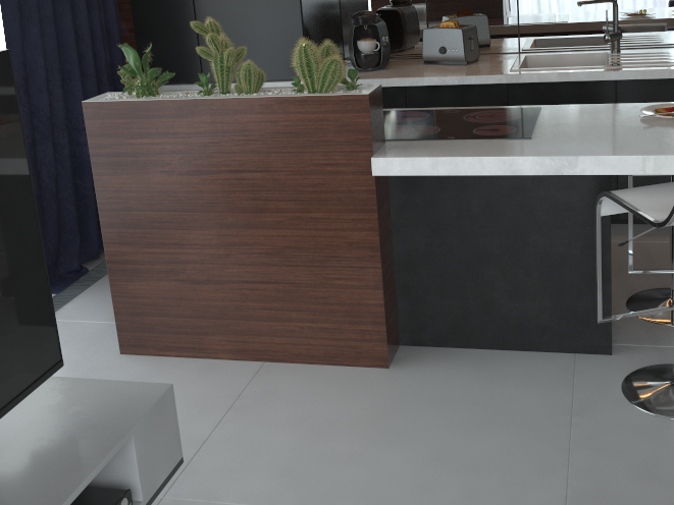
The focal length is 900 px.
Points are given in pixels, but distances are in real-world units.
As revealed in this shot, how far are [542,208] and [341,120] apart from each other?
0.74m

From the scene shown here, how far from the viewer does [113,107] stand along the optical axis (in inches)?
122

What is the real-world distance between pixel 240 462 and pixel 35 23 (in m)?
2.27

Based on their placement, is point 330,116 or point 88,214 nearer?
point 330,116

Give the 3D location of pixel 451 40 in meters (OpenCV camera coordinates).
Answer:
(0.58, -1.08, 4.49)

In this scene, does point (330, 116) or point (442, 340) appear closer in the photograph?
point (330, 116)

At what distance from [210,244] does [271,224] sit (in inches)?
9.8

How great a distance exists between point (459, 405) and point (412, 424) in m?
0.18

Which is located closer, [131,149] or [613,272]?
[131,149]

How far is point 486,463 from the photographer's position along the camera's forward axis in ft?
8.48

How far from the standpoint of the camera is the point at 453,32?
176 inches

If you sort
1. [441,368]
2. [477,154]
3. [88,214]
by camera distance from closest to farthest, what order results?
[477,154]
[441,368]
[88,214]

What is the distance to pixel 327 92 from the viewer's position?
291 centimetres

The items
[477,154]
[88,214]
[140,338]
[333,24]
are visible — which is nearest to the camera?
[477,154]

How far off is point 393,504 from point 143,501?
2.41 feet

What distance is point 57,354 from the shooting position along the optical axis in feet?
6.64

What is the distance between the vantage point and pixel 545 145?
2846 millimetres

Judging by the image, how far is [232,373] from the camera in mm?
3234

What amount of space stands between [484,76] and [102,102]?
1.88 meters

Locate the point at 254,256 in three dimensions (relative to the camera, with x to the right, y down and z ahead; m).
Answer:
(-0.29, 0.01, 3.15)

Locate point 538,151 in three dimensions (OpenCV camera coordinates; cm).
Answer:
(63, -32, 278)

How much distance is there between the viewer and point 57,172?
4196 mm

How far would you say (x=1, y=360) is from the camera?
1.84 m
